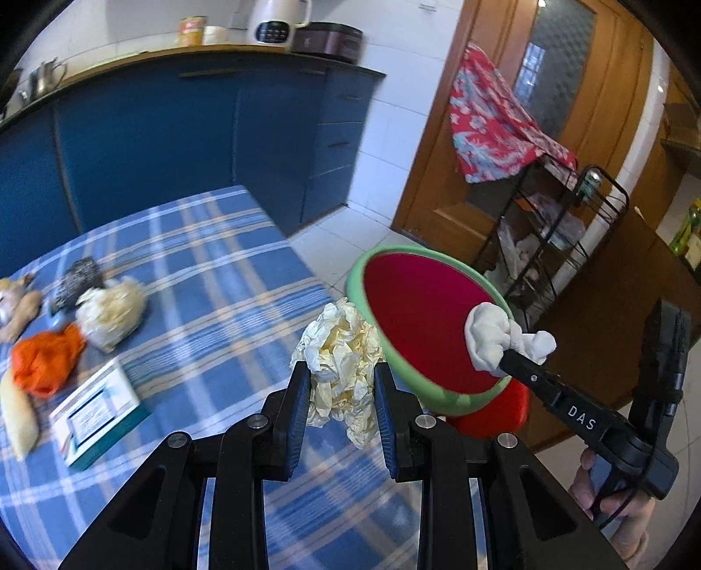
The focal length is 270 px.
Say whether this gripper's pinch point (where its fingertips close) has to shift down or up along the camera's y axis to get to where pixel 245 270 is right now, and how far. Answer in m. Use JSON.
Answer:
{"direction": "up", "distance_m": 0.064}

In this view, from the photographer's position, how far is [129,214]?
462mm

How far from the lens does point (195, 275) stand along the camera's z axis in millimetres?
244

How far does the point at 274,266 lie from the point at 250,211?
0.390 ft

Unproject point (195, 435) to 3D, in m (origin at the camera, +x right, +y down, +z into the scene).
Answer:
(-0.104, 0.094, 0.150)

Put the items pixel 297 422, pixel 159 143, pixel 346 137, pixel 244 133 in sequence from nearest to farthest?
pixel 297 422, pixel 159 143, pixel 244 133, pixel 346 137

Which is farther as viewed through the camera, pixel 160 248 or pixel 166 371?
pixel 160 248

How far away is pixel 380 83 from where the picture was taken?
96.1 centimetres

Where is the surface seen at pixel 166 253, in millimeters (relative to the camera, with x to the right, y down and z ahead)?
(-201, -52, 255)

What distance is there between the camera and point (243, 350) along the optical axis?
0.204m

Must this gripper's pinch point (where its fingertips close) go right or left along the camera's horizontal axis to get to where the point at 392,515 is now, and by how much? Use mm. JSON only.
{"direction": "right", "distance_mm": 33}

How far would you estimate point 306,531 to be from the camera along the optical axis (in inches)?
4.86

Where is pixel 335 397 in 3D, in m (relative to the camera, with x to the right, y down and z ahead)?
(-0.004, 0.041, 0.108)

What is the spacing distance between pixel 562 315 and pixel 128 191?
1.458m

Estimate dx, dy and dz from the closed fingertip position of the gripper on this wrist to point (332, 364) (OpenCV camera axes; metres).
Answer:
(-0.005, -0.009, -0.023)

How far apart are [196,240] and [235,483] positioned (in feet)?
0.971

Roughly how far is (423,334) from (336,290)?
0.598 m

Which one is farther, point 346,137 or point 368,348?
point 346,137

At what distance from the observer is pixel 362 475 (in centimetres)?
15.7

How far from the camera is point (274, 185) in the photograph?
88.6 cm

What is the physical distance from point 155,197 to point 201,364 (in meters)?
0.560

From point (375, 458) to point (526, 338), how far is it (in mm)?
154

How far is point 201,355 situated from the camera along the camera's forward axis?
0.630 feet

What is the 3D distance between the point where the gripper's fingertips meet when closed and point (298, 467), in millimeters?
86

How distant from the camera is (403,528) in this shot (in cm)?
13.2

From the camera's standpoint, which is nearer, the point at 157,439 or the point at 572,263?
the point at 157,439

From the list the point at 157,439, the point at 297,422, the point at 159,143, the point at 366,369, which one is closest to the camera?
the point at 297,422
